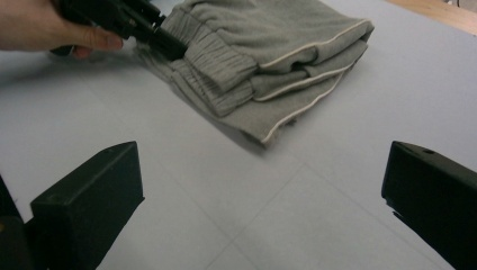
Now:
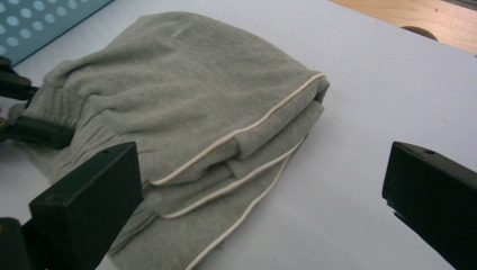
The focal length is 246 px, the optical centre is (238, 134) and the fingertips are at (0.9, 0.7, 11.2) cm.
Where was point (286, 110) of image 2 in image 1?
[347, 36]
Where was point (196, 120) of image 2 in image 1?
[281, 43]
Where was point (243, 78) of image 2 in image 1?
[311, 24]
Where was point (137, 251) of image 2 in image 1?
[240, 115]
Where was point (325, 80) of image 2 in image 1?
[371, 24]
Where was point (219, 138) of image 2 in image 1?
[305, 45]
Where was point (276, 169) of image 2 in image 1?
[332, 81]
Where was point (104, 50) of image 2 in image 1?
out of view
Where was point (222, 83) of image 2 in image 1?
[295, 28]
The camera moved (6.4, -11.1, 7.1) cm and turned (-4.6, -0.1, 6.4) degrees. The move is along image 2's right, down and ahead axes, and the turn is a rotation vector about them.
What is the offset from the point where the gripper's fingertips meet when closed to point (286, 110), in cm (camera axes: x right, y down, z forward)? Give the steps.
Match in image 1: (347, 36)
Lens distortion: small
Corrected for the turn = (347, 36) rotated by (4.6, 0.1, -6.4) degrees = (339, 0)
Disparity in y = 0 - 110 = -110 px
Pixels from centre = 0 - 134 = -134 px
Depth = (focal length * move down - pixels from centre * move ahead) / disparity = (246 * (-11.1) - (-134) * 7.1) / (-110) = (-2730.6 - (-951.4)) / (-110) = -1779.2 / (-110) = 16.2 cm
Right of the camera = (x - centre x) * depth / focal length = (286 - 238) * 16.2 / 246 = 3.2 cm
Down from the camera = (y - centre y) * depth / focal length = (110 - 134) * 16.2 / 246 = -1.6 cm
From the fingertips = (right, down, depth) - fingertips = (3.2, -1.6, 16.2) - (0.9, 0.7, 11.2) = (2.3, -2.3, 5.0) cm
Between the fingers? no
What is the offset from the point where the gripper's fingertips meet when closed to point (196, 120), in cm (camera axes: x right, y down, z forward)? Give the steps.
Match in image 1: (281, 43)
Lens distortion: small
Corrected for the turn = (281, 43) rotated by (4.6, 0.1, -6.4) degrees = (271, 15)
Disparity in y = 15 - 120 = -105 px
Pixels from centre = 15 - 134 = -119 px
Depth = (focal length * move down - pixels from centre * move ahead) / disparity = (246 * (-11.1) - (-119) * 7.1) / (-105) = (-2730.6 - (-844.9)) / (-105) = -1885.7 / (-105) = 18.0 cm
Right of the camera = (x - centre x) * depth / focal length = (196 - 238) * 18.0 / 246 = -3.1 cm
Down from the camera = (y - centre y) * depth / focal length = (120 - 134) * 18.0 / 246 = -1.0 cm
From the fingertips = (right, down, depth) - fingertips = (-3.1, -1.0, 18.0) - (0.9, 0.7, 11.2) = (-4.0, -1.7, 6.8) cm
Between the fingers? no
